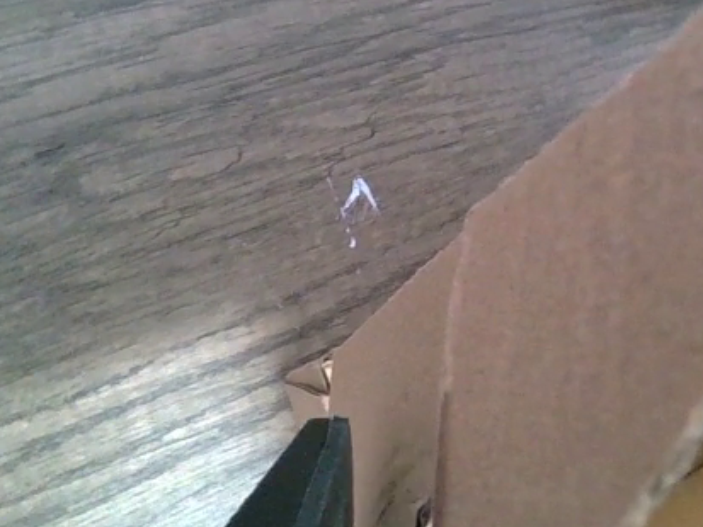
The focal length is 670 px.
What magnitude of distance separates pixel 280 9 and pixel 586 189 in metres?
0.177

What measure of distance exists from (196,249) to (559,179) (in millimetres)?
149

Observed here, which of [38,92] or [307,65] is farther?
[307,65]

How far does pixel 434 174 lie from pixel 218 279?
0.080m

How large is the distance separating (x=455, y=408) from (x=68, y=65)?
168 mm

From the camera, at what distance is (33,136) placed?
0.627 feet

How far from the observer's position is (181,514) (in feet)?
0.632

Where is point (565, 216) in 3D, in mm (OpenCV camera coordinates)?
(22, -5, 67)

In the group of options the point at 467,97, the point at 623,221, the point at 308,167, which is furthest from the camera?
the point at 467,97

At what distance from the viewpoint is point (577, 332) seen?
6.3 cm

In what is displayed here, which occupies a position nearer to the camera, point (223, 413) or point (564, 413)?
point (564, 413)

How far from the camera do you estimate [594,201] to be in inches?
2.47

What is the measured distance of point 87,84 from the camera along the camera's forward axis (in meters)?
0.197

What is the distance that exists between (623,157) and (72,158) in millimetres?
171

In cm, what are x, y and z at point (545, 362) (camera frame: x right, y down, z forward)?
(1.9, 1.0, 6.6)

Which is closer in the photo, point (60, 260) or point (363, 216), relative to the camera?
point (60, 260)

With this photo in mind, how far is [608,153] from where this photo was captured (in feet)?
0.203

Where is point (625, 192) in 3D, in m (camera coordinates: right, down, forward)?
(0.025, -0.006, 0.059)

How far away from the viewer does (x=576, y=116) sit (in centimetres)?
24.7

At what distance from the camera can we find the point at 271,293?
0.206 m

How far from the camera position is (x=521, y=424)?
68 mm

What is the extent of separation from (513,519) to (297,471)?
0.081ft

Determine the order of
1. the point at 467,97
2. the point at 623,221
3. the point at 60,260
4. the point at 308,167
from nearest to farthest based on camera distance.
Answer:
the point at 623,221, the point at 60,260, the point at 308,167, the point at 467,97
